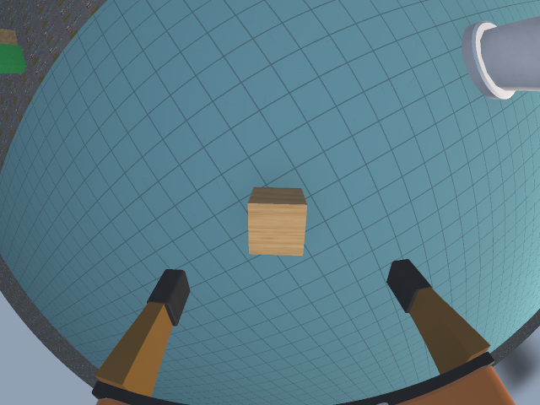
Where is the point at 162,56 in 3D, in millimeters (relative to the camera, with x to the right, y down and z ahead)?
(-97, -131, 169)

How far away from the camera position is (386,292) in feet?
0.808

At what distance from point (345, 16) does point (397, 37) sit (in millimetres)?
52

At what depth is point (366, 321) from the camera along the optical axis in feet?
0.866

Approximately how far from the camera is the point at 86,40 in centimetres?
15.7

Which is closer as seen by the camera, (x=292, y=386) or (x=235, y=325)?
(x=235, y=325)

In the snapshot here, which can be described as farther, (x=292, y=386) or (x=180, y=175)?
(x=292, y=386)

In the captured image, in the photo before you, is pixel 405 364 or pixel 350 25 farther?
pixel 405 364

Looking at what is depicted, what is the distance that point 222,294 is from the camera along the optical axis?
0.826ft

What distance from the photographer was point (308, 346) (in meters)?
0.282

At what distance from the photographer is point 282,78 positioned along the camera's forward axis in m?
0.176

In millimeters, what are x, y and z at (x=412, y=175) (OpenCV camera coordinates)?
(138, -26, 199)

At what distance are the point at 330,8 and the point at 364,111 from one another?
0.099m

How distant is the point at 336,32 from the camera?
0.522 feet

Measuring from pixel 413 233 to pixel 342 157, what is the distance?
11.9 centimetres

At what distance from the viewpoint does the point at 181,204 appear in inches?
8.52

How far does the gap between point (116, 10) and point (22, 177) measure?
275 mm
